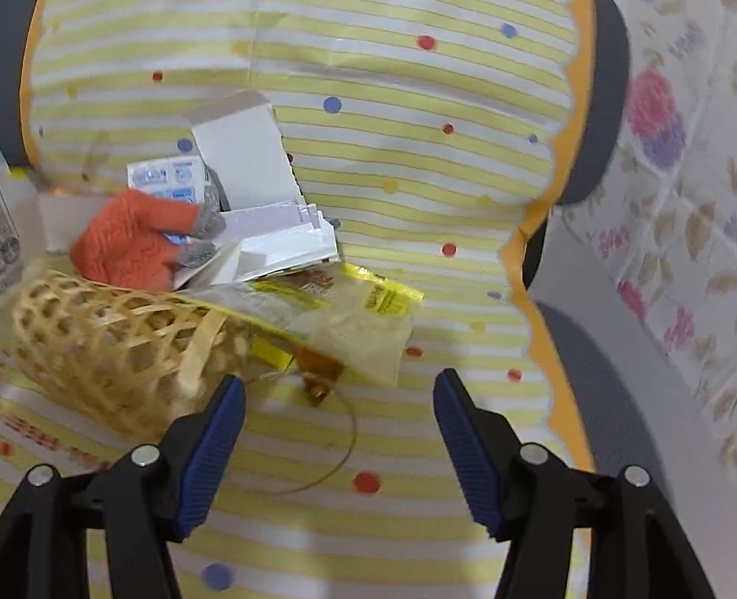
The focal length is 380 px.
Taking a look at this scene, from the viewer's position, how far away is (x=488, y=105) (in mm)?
285

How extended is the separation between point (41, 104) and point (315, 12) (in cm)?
30.5

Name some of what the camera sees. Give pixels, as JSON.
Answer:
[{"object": "crinkly clear bag", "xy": [356, 322]}]

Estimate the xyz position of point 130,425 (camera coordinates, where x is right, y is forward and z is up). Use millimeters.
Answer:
(-108, 143, -59)

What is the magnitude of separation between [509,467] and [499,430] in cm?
1.3

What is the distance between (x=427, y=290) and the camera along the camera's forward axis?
354 millimetres

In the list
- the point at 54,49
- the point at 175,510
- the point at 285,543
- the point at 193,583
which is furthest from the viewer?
the point at 54,49

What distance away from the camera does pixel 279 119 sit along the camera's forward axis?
285 millimetres

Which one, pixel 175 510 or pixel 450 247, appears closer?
pixel 175 510

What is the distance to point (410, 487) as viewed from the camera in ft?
0.662

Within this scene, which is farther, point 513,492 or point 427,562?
point 427,562

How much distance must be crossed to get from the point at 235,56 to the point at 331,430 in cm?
29.0

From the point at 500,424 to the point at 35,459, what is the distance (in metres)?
0.244

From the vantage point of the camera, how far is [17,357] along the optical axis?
0.139 meters

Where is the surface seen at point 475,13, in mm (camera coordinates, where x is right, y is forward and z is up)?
(98, 248, 242)

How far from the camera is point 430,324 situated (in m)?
0.318

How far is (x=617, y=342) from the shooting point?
50.4cm

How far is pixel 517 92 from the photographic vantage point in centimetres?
27.6
